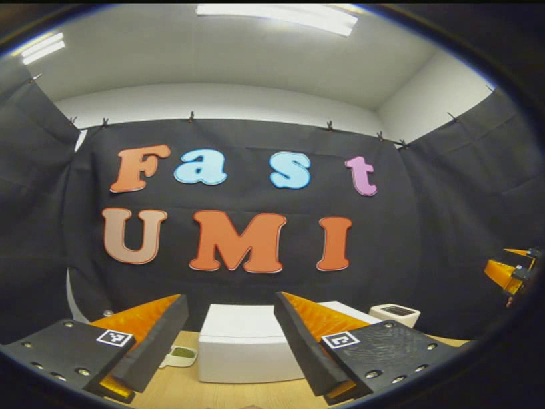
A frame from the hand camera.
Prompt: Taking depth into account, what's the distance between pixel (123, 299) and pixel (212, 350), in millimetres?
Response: Just about 643 millimetres.

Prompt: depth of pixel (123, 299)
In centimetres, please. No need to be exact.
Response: About 67 centimetres.

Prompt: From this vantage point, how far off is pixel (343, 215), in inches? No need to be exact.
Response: I'd say 39 inches.

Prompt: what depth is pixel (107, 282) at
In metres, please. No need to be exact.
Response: The camera is 0.68 metres from pixel (107, 282).

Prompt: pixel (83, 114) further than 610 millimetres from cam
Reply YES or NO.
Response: YES

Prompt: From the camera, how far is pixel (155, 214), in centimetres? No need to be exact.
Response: It's roughly 78 centimetres from the lens.

